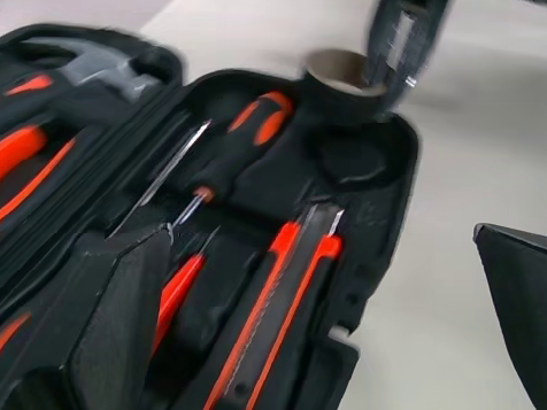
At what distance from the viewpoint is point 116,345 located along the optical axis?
0.07 metres

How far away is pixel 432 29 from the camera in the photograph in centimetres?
24.5

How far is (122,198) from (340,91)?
0.13 m

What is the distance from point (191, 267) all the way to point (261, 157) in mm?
73

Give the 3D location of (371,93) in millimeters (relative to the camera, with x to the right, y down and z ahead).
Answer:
(54, -62, 250)

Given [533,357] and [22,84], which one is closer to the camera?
[533,357]

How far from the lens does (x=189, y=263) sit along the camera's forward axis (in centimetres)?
19.7

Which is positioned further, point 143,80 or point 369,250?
point 143,80

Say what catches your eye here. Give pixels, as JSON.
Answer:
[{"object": "roll", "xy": [343, 84]}]

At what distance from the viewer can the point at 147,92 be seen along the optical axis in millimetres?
274

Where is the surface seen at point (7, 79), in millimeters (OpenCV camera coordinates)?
(-163, -77, 285)

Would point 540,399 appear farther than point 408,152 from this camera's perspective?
No

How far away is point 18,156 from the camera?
23.2 cm

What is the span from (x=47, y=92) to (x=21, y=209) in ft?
0.30

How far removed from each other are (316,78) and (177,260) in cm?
13.0

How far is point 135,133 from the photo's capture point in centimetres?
24.5

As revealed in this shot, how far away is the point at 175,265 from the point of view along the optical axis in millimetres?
197

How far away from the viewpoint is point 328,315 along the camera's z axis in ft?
0.58
